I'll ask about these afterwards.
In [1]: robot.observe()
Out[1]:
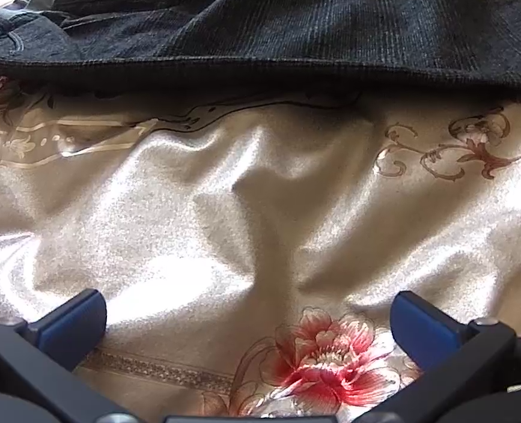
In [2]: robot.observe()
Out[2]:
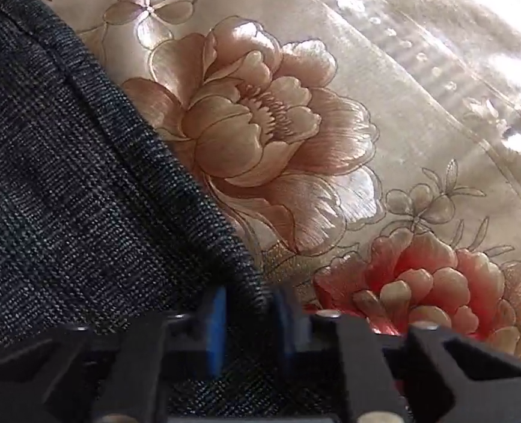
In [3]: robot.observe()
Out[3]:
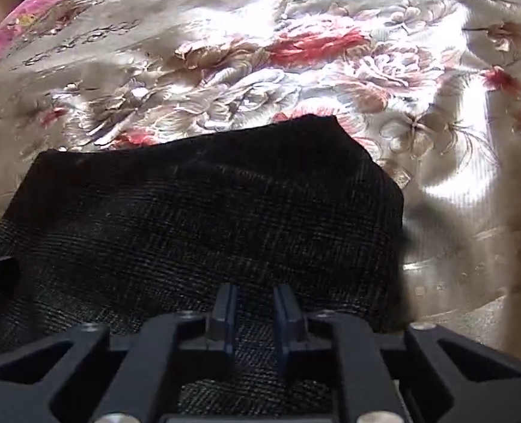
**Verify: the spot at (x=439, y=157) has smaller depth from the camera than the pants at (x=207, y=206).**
nope

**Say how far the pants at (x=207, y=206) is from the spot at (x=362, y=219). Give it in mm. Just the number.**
71

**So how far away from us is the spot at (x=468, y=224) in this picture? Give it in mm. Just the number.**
204

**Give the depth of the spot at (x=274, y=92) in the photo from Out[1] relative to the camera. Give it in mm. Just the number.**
258

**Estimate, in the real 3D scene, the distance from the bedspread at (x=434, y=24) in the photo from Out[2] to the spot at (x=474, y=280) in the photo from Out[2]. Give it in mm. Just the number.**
134

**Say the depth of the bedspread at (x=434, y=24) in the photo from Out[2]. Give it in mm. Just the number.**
210

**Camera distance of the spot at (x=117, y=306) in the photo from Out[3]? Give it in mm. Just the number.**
191

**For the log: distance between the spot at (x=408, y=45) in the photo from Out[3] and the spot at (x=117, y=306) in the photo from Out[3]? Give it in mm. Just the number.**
298

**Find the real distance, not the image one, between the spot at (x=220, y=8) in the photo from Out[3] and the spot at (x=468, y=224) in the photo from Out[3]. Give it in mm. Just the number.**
433

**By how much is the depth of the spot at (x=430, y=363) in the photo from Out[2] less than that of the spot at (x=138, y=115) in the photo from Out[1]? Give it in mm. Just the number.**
198

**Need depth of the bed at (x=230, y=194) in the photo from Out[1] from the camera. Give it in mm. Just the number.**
207

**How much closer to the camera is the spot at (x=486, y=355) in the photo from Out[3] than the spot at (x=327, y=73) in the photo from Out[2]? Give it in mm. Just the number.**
120

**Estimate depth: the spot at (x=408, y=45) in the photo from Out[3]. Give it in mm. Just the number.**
339

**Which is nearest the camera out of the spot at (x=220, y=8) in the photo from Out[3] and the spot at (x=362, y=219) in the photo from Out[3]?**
spot at (x=362, y=219) in the photo from Out[3]

